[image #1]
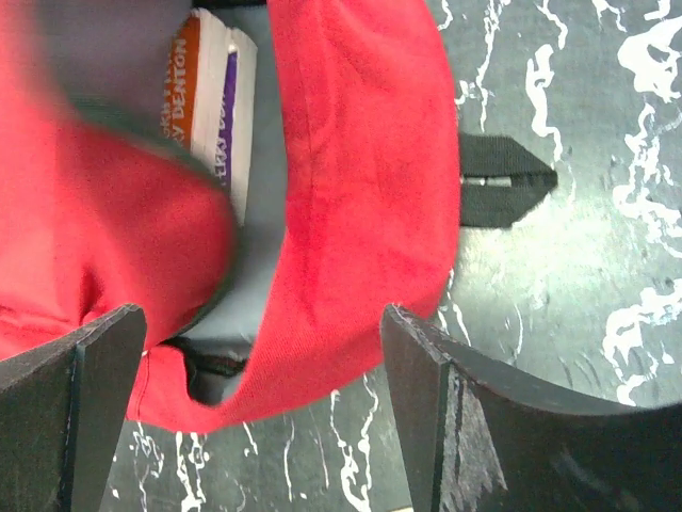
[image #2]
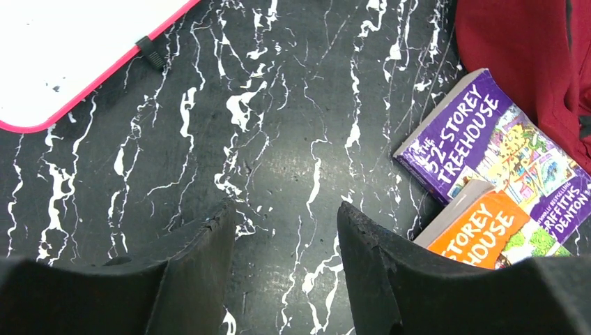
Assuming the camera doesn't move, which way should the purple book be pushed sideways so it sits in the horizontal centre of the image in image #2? Left
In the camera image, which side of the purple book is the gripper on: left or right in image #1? Right
